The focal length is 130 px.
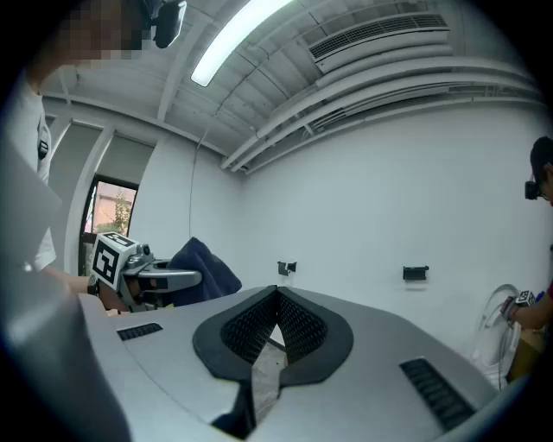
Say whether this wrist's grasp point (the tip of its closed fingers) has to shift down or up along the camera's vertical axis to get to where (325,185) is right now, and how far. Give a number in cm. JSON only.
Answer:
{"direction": "up", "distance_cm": 42.7}

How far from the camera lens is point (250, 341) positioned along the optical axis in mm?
70

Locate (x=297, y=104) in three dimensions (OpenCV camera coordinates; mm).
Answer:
(166, -1109, 963)

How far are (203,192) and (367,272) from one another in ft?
6.90

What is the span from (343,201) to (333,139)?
2.473 ft

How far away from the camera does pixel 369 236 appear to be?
899 mm

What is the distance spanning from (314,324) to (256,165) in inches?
88.73

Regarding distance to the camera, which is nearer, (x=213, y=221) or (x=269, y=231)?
(x=269, y=231)

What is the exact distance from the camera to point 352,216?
101.0 centimetres

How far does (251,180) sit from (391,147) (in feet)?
6.35

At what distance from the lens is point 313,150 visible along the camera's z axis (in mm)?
1395

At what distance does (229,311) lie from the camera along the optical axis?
0.07 m

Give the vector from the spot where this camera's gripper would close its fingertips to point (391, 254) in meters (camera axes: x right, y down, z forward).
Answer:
(0.820, 0.175, 0.658)

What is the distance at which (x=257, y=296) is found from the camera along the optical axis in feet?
0.29

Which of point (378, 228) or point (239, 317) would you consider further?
point (378, 228)

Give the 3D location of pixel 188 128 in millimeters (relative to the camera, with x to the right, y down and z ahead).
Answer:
(-1242, -1297, 1339)

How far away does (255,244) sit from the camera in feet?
5.63

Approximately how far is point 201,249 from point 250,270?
161.5 cm

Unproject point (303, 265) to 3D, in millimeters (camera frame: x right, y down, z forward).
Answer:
(231, 412, 1218)

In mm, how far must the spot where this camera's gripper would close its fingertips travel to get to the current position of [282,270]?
1215

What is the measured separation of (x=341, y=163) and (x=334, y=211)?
0.49 m

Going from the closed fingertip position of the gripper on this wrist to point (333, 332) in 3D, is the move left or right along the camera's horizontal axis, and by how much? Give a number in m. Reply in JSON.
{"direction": "right", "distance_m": 0.033}

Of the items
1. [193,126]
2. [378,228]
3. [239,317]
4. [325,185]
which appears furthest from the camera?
[193,126]

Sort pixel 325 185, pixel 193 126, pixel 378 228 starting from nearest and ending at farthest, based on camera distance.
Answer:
pixel 378 228 < pixel 325 185 < pixel 193 126

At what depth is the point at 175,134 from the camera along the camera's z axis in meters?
1.37

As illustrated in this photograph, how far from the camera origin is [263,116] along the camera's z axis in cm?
140.3

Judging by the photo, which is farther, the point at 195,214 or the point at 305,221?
the point at 195,214
